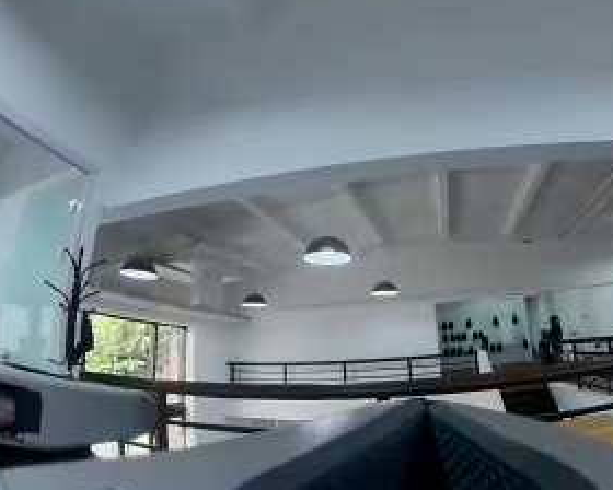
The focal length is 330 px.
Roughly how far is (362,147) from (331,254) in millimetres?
1955

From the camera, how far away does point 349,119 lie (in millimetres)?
2032

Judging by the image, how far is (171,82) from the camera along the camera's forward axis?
9.408 feet

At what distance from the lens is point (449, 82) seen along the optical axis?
72.28 inches

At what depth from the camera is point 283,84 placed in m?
2.341

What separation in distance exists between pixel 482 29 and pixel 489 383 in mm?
2322

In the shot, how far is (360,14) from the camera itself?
7.452 feet

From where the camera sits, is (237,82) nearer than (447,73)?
No

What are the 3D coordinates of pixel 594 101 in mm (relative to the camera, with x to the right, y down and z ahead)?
(1678, -928, 1405)

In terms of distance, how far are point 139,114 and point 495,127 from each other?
2.916m

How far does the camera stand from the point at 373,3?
2253 mm

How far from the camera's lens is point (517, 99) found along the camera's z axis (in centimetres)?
161.8

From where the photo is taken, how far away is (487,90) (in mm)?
1716

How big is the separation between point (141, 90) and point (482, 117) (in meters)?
2.977

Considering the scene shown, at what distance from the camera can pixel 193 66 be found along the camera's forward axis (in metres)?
2.805

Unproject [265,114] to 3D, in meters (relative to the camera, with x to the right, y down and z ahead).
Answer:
(-0.310, -0.889, 2.315)

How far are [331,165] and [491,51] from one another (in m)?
1.337

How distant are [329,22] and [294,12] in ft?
1.281

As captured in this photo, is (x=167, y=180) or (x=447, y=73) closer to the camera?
(x=447, y=73)

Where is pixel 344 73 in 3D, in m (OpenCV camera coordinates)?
(0.204, -1.179, 2.161)
